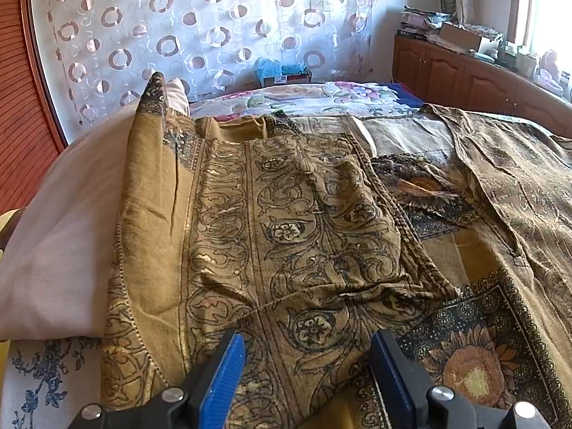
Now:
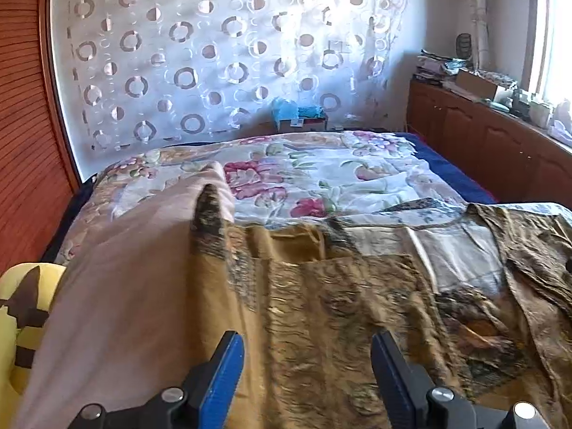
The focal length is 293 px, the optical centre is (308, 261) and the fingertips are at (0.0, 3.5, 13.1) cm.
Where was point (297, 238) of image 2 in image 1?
[243, 125]
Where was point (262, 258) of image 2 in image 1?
[207, 138]
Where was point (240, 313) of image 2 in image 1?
[175, 166]
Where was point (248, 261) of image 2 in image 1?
[193, 140]
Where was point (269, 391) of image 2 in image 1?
[193, 227]
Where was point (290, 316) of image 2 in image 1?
[226, 175]
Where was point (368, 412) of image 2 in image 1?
[287, 241]
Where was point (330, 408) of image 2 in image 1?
[249, 240]
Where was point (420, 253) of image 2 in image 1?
[363, 132]
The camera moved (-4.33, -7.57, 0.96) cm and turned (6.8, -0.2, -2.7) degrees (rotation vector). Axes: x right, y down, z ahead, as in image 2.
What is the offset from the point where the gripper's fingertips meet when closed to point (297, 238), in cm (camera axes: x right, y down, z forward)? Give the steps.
Match in image 1: (243, 125)
Lens distortion: too large to triangulate
Estimated depth ~ 24.1 cm
Right of the camera = (x - centre x) * depth / focal length = (297 - 308) * 24.1 / 293 = -0.9 cm
Down from the camera = (y - centre y) * depth / focal length = (238 - 261) * 24.1 / 293 = -1.9 cm
Offset = (right, down, depth) - fingertips = (-0.9, -1.9, 24.1) - (0.0, 3.5, 13.1) = (-0.9, -5.4, 11.0) cm
If I closed now, would that point be between the fingertips? no
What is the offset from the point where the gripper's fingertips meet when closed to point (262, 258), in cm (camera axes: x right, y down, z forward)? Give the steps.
Match in image 1: (207, 138)
Lens distortion: too large to triangulate
Estimated depth ~ 21.8 cm
Right of the camera = (x - centre x) * depth / focal length = (262 - 308) * 21.8 / 293 = -3.4 cm
Down from the camera = (y - centre y) * depth / focal length = (258 - 261) * 21.8 / 293 = -0.2 cm
Offset = (right, down, depth) - fingertips = (-3.4, -0.2, 21.8) - (0.0, 3.5, 13.1) = (-3.4, -3.7, 8.7) cm
If I closed now, would that point be between the fingertips? no
